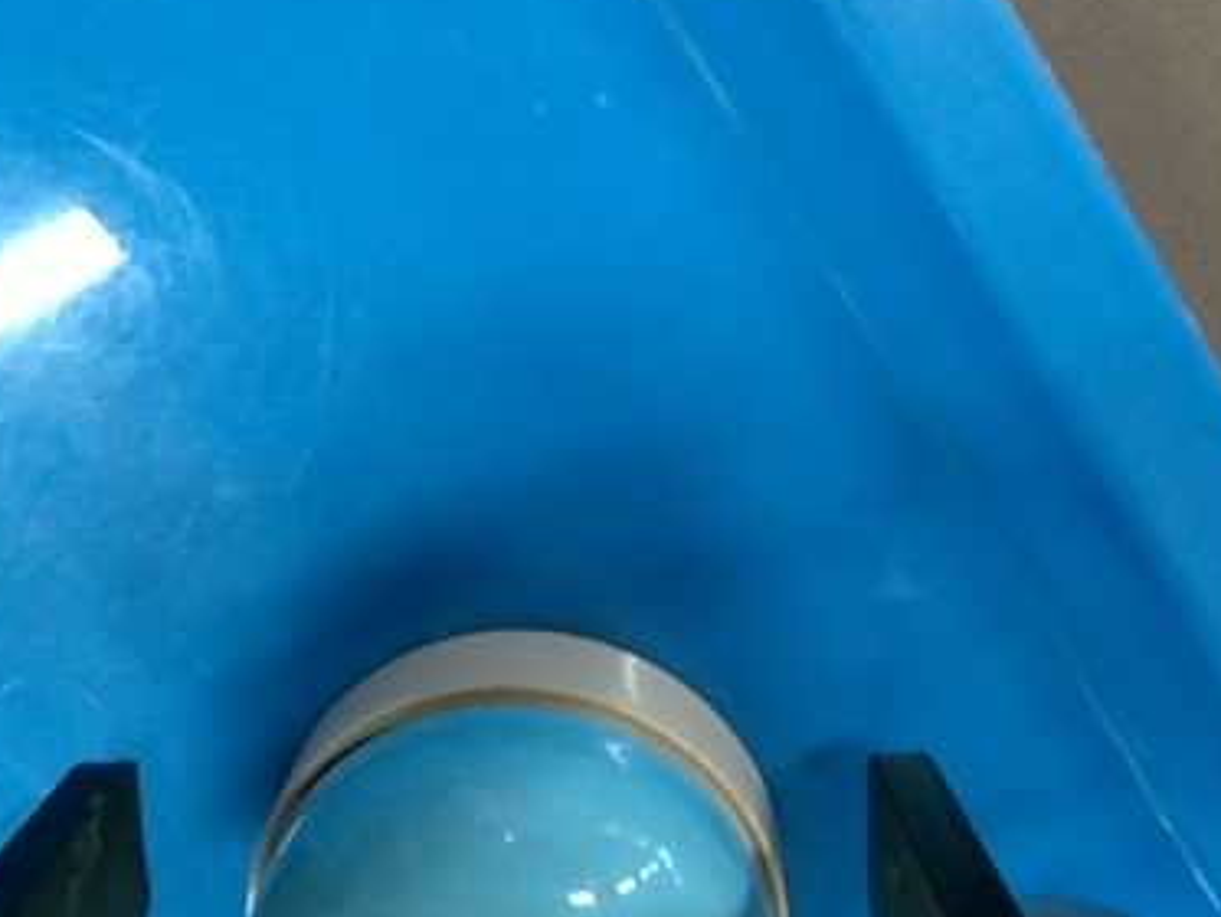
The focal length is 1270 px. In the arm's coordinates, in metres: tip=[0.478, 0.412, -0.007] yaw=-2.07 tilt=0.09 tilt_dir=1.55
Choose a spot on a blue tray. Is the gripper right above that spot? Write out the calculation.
Blue tray: pixel (299, 106)
Spot straight below the gripper: (503, 784)
Offset right in the image ~ -0.021 m
Offset up in the image ~ 0.087 m
Image right, in the arm's axes = (cos(yaw), sin(yaw)) = (cos(-2.07), sin(-2.07)) = (-0.479, -0.878)
Image up, in the arm's axes = (-sin(yaw), cos(yaw)) = (0.878, -0.479)
Move = offset right * image right + offset up * image up = -0.021 * (-0.479, -0.878) + 0.087 * (0.878, -0.479) = (0.086, -0.023) m
Target = tip + move = (0.478, 0.412) + (0.086, -0.023) = (0.564, 0.389) m
Distance to move = sqrt(0.086**2 + (-0.023)**2) = 0.089 m
Lined up (within 0.02 m)? 0.089 >= 0.02, so no
